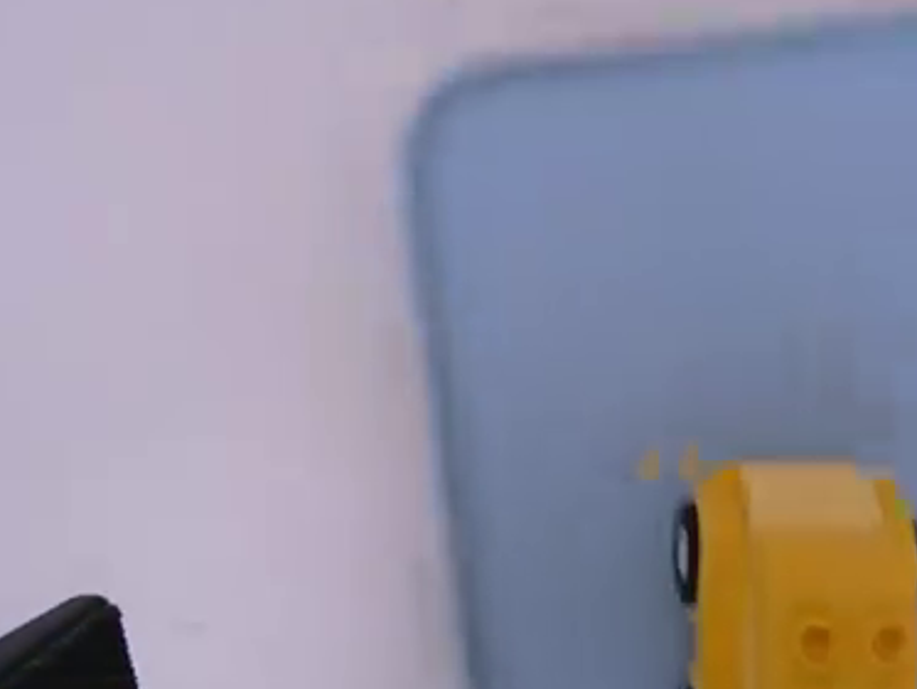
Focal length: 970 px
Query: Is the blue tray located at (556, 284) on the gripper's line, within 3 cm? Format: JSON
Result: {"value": false}
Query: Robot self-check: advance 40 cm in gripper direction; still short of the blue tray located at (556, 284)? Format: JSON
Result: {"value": false}
